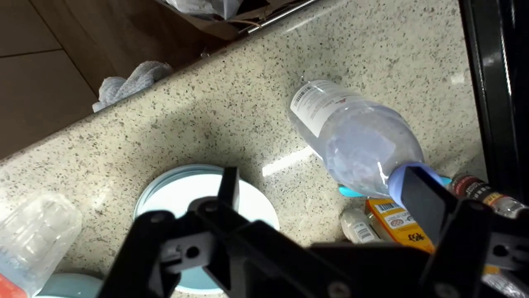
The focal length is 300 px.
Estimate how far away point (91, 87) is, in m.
1.163
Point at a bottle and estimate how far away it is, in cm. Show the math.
Pixel: (358, 135)
Edge pixels: (326, 168), (398, 113)
Apparent size = sqrt((398 - 326)**2 + (168 - 113)**2) = 91 px
True size ~ 7.7 cm
Distance from the camera = focal length * true size / apparent size = 300 * 7.7 / 91 = 25.4 cm
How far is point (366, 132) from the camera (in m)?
0.249
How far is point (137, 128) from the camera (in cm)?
40.8
